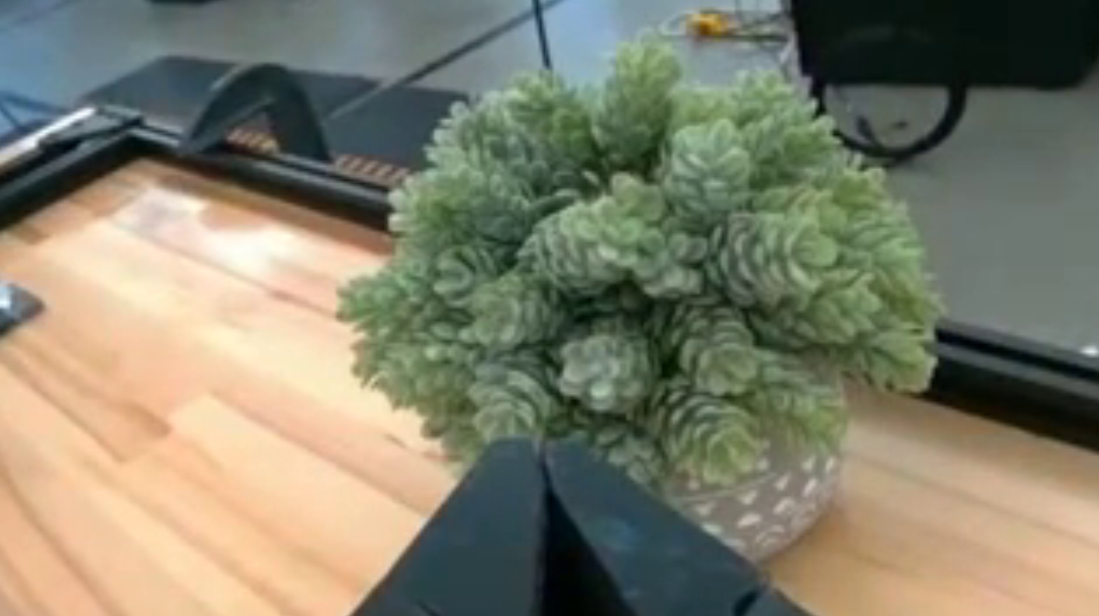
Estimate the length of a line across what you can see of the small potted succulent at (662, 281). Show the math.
Real size ≈ 14.1 cm
Edges: (398, 192), (928, 371)
Size in pixels = √((928 − 398)² + (371 − 192)²) = 559 px
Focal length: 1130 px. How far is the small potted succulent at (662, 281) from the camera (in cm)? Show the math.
Distance from the camera = focal length × real size ÷ size in pixels = 1130 × 14.1 ÷ 559 = 28.5 cm
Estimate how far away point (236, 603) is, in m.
0.372
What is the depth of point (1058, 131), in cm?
213.3
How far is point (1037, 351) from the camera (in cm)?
35.2
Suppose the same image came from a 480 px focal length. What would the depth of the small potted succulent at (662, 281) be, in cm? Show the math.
Distance from the camera = focal length × real size ÷ size in pixels = 480 × 14.1 ÷ 559 = 12.1 cm
